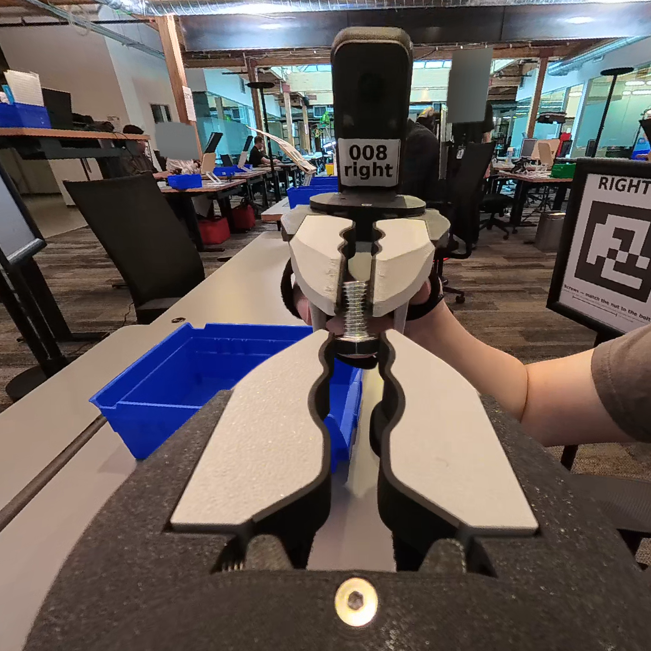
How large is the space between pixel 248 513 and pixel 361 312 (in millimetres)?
81

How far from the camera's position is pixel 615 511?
43.7 cm

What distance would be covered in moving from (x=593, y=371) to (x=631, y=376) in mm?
33

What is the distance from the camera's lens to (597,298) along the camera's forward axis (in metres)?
0.659

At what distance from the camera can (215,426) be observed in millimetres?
85

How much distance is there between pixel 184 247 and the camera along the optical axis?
5.429 feet

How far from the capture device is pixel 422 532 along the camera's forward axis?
0.211ft

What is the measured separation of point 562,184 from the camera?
3845mm

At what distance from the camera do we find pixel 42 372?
77.86 inches

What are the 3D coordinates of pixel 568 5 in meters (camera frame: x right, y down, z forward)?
(3.273, -4.223, 4.768)

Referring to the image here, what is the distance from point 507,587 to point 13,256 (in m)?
1.056

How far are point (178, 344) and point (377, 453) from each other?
35.2 cm

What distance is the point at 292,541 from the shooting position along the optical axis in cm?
7.0

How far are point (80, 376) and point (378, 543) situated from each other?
23.95 inches

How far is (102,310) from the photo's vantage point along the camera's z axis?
2969mm

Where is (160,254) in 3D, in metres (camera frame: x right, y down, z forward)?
(-0.645, -0.270, 1.508)

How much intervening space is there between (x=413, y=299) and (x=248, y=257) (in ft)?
4.368

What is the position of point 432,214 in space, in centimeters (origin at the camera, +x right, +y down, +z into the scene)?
(6.5, -6.4, 20.8)
